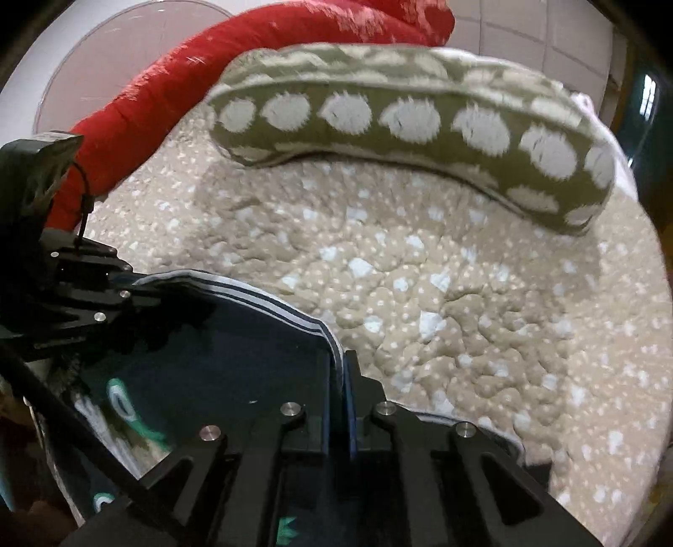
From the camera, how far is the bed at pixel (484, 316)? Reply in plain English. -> Depth: 13.6 cm.
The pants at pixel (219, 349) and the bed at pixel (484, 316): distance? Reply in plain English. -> Close to 16.4 cm.
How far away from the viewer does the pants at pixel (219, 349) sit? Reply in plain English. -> I'd estimate 14.8 cm.
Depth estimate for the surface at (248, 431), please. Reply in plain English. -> Looks like 6.9 cm.
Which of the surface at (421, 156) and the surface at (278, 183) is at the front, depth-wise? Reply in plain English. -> Closer: the surface at (421, 156)
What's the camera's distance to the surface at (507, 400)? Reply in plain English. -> About 10.9 cm.
